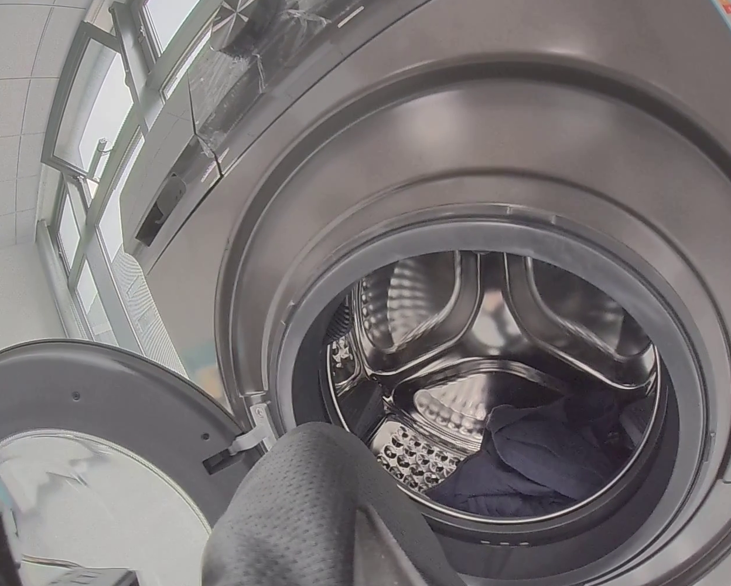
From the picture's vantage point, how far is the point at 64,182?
1.89m

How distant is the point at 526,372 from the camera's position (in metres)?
0.41

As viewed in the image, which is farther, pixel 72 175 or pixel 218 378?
pixel 72 175

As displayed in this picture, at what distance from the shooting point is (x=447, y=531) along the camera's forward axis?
262 millimetres

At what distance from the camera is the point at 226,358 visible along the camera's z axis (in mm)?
271

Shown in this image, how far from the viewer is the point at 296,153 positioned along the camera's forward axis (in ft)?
0.58

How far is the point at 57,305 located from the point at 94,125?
207.5 cm

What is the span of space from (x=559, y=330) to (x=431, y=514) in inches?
11.37

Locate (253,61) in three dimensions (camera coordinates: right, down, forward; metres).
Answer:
(-0.064, -0.146, 0.159)

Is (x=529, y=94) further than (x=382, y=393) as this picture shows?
No

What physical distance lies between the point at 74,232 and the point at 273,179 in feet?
11.23

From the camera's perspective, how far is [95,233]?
2.00m

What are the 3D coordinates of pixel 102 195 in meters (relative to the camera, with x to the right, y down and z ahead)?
(-1.939, -0.814, 1.769)

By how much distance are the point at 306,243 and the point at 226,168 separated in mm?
83

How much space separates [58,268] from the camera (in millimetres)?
2452

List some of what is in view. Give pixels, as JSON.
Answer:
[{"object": "cloth", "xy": [280, 556]}]

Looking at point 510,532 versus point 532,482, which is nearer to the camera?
point 510,532

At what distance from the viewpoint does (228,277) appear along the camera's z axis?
0.772 ft
